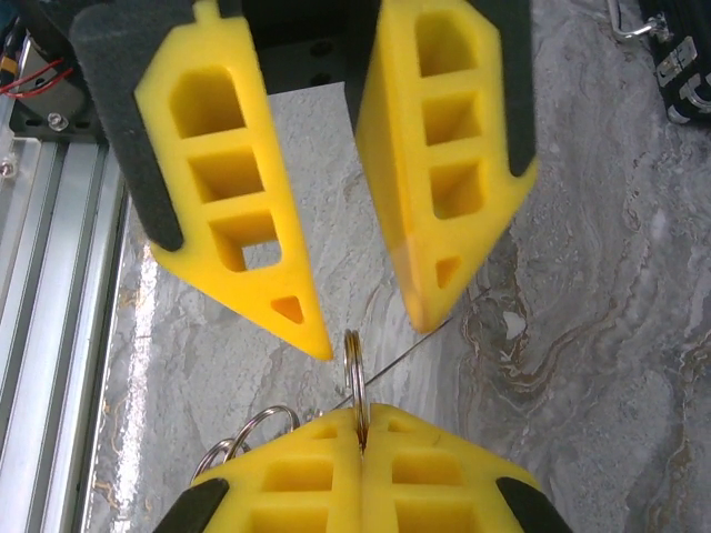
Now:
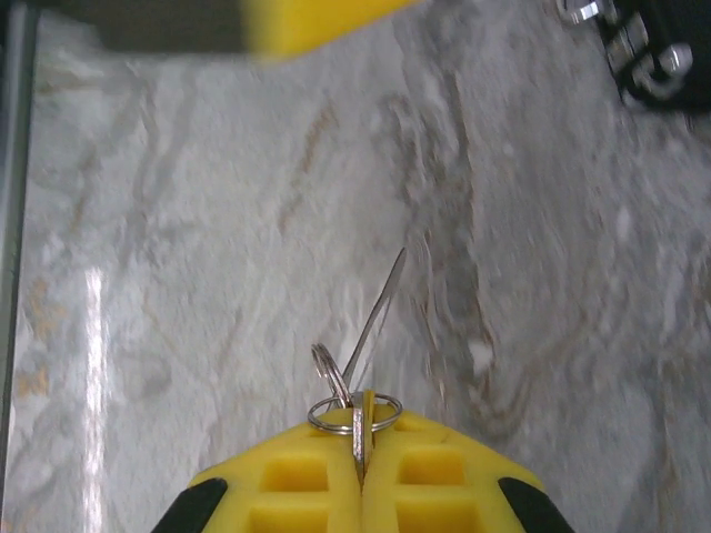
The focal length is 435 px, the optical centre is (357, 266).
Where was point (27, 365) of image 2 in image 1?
[128, 283]
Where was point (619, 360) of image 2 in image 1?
[643, 345]
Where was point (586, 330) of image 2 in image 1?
[614, 315]
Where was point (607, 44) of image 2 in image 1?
[657, 63]
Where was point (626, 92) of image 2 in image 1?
[672, 108]
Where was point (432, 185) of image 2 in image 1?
hidden
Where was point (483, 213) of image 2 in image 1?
[527, 202]
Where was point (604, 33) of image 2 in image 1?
[655, 52]
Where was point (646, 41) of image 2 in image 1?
[695, 61]
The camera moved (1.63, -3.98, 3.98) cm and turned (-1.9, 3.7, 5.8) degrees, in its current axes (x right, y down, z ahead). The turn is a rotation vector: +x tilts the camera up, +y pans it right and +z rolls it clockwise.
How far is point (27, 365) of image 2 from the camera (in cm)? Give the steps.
Match in image 1: (128, 283)
Lens distortion: small
Corrected for the turn = (128, 283) rotated by (1.9, -3.7, -5.8) degrees = (94, 294)
Shift in y = 294 - 365 = -71 px
Pixels from centre = 294 - 266 = 28 px
Depth = (focal length * move down - pixels from centre * move ahead) / shift = (435 * (-3.98) - 28 * 3.98) / (-71) = (-1731.3 - 111.44) / (-71) = -1842.74 / (-71) = 26.0 cm
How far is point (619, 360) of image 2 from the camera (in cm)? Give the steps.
Match in image 1: (643, 345)
Lens distortion: small
Corrected for the turn = (643, 345) rotated by (1.9, -3.7, -5.8) degrees = (609, 301)
Shift in y = 301 - 360 = -59 px
Pixels from centre = 301 - 266 = 35 px
Depth = (focal length * move down - pixels from centre * move ahead) / shift = (435 * (-3.98) - 35 * 3.98) / (-59) = (-1731.3 - 139.3) / (-59) = -1870.6 / (-59) = 31.7 cm
